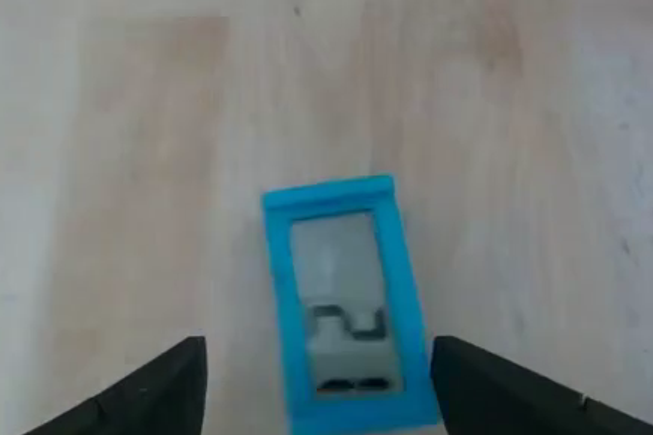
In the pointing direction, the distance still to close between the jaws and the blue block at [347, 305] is 1.5 centimetres.
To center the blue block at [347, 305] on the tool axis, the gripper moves 0.9 centimetres to the right and 0.5 centimetres up.
